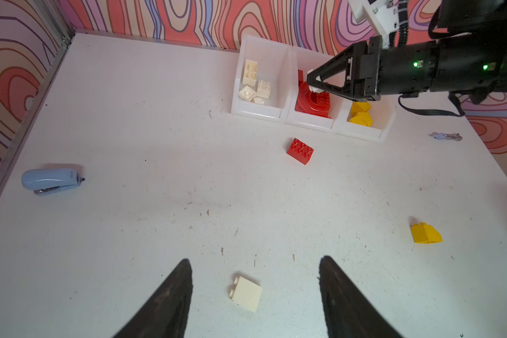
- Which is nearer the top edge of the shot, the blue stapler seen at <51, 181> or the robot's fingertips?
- the blue stapler seen at <51, 181>
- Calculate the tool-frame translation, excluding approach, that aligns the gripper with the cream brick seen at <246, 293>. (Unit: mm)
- left 9 mm, down 206 mm
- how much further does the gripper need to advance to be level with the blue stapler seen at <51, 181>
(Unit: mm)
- 179 mm
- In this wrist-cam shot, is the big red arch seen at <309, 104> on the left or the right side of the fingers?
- right
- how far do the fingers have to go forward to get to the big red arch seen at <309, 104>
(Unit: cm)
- 39.4 cm
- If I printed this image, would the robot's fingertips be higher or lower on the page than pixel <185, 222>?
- lower
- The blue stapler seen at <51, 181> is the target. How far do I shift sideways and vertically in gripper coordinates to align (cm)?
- left 29.2 cm, down 6.9 cm
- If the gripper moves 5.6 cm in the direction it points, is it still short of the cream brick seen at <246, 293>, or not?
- yes
